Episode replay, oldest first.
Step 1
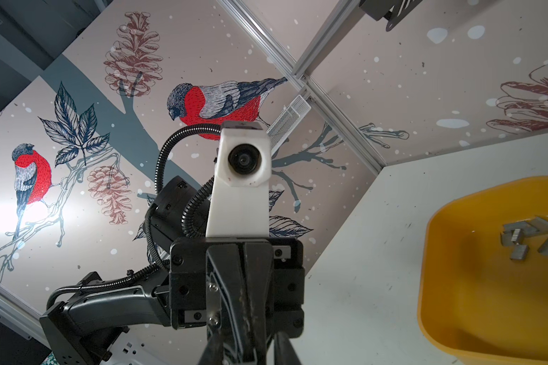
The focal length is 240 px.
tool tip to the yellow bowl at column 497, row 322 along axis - 14.6 centimeters.
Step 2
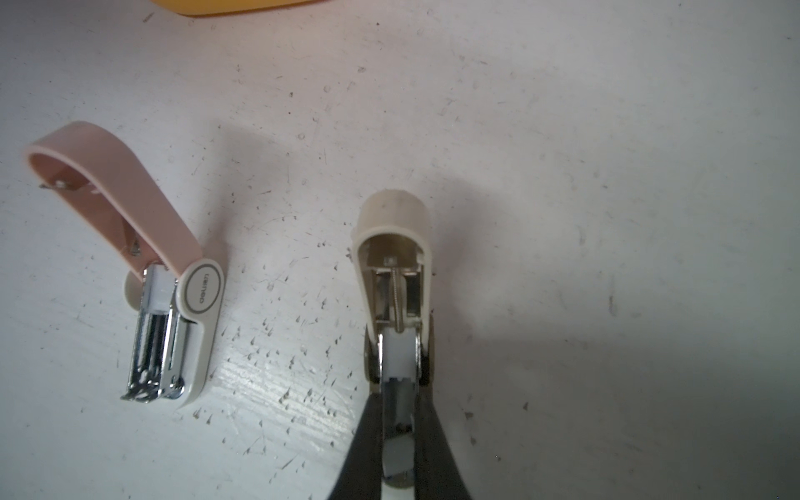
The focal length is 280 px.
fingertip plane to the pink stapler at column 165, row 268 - 4.6 centimeters.
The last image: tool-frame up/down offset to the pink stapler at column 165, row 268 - 2.3 centimeters up.
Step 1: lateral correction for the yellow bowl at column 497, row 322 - 32.3 centimeters to the right.
